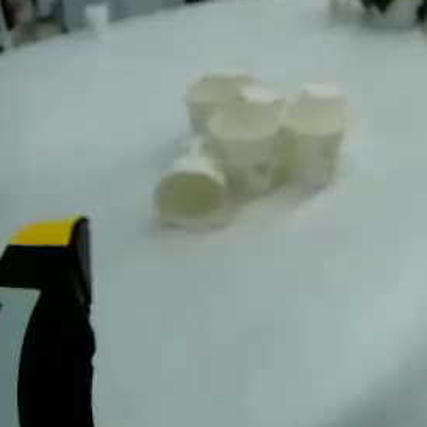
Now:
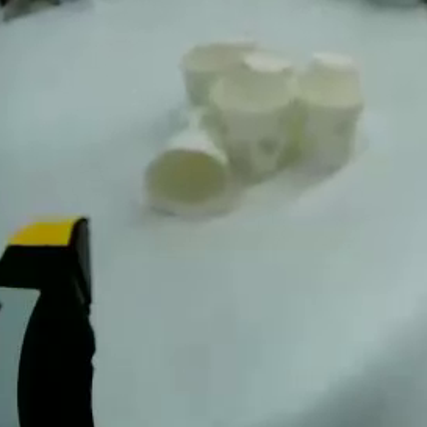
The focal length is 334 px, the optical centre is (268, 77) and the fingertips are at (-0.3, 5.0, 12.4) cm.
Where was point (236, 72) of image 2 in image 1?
[233, 105]
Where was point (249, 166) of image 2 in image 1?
[245, 185]
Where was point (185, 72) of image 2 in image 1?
[188, 103]
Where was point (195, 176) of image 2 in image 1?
[198, 194]
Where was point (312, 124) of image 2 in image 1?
[300, 149]
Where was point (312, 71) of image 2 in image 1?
[301, 101]
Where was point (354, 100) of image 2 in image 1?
[336, 128]
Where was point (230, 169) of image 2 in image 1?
[228, 188]
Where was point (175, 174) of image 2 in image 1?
[180, 192]
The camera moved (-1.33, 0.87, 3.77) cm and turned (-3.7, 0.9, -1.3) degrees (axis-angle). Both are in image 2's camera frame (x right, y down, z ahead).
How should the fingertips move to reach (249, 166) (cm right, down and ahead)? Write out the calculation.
Same point in image 1: (245, 185)
Lens distortion: too large to triangulate
Depth by eye ≈ 30.1 cm
Right of the camera ≈ -1.8 cm
Down from the camera ≈ 8.3 cm
Offset = (right, down, depth) - fingertips = (-1.8, 8.3, 30.1) - (-0.3, 5.0, 12.4) = (-1.5, 3.3, 17.7) cm
Between the fingers? no
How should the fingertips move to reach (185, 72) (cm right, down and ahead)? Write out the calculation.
Same point in image 1: (188, 103)
Lens distortion: small
Corrected for the turn = (188, 103) rotated by (3.7, -0.9, 1.3) degrees = (182, 80)
Parallax in y = 80 - 72 = 8 px, too small to triangulate
Depth by eye ≈ 34.4 cm
Right of the camera ≈ -8.8 cm
Down from the camera ≈ -0.5 cm
Offset = (right, down, depth) - fingertips = (-8.8, -0.5, 34.4) - (-0.3, 5.0, 12.4) = (-8.5, -5.5, 22.0) cm
Between the fingers? no
